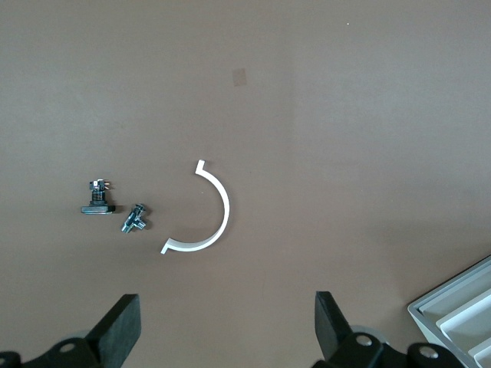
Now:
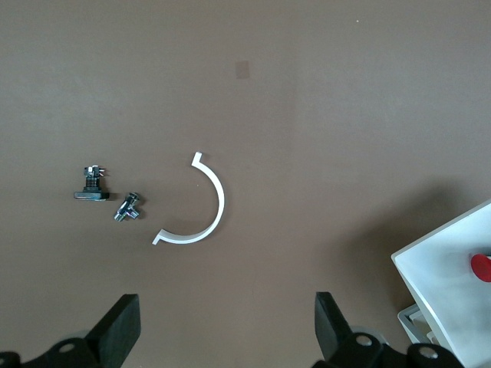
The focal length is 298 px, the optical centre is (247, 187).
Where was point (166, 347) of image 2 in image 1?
[179, 356]
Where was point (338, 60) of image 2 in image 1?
[332, 62]
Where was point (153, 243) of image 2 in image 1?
[162, 252]
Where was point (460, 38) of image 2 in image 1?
[448, 35]
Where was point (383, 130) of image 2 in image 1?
[380, 127]
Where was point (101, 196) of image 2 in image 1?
[108, 209]
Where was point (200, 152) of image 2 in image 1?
[203, 159]
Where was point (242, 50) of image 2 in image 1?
[238, 58]
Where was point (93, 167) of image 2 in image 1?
[98, 181]
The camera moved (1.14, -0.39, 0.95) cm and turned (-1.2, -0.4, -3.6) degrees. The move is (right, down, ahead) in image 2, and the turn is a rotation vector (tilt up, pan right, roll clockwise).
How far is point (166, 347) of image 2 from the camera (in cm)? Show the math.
Same point in image 1: (179, 356)
Lens distortion: small
Without the rotation = (179, 356) rotated by (1.2, 0.4, 3.6) degrees = (172, 343)
Shift in x = 172 - 166 = 6 px, too small to triangulate
Depth by eye: about 62.4 cm
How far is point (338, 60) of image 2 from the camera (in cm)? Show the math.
Same point in image 1: (332, 62)
Lens distortion: small
Without the rotation = (332, 62) rotated by (1.2, 0.4, 3.6) degrees = (343, 60)
Shift in x = 343 - 338 = 5 px, too small to triangulate
Depth by eye: about 52.5 cm
